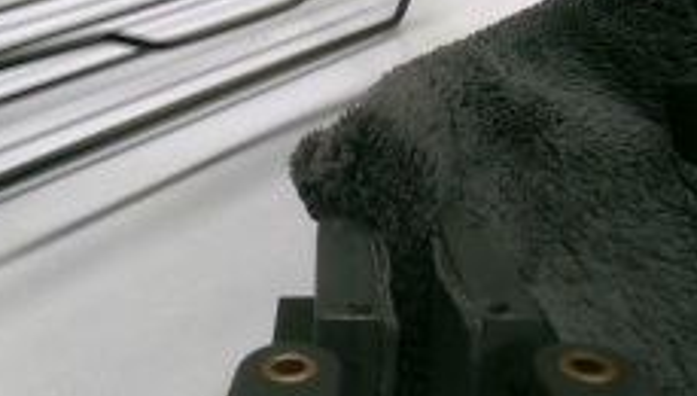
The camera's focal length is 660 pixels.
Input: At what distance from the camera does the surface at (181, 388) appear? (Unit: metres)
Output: 0.17 m
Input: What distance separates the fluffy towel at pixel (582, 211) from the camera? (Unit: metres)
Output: 0.15 m
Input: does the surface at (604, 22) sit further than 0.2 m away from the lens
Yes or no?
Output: no
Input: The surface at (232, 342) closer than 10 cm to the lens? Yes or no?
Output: no
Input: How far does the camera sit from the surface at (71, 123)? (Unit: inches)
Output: 9 in
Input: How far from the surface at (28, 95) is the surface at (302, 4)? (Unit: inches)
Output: 5 in
